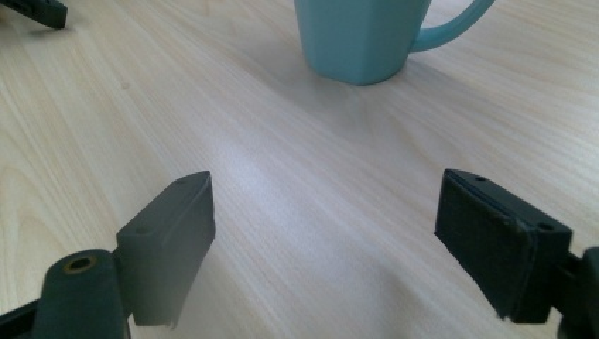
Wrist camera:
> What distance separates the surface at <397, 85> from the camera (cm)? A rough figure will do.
The camera sees the surface at <397, 85> at a depth of 19 centimeters.
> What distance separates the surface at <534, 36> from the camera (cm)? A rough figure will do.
The camera sees the surface at <534, 36> at a depth of 21 centimeters.
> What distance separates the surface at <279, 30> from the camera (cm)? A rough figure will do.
The camera sees the surface at <279, 30> at a depth of 24 centimeters.
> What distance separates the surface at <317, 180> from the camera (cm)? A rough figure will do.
The camera sees the surface at <317, 180> at a depth of 16 centimeters.
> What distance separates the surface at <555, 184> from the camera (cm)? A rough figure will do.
The camera sees the surface at <555, 184> at a depth of 15 centimeters.
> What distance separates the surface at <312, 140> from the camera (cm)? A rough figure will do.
The camera sees the surface at <312, 140> at a depth of 17 centimeters.
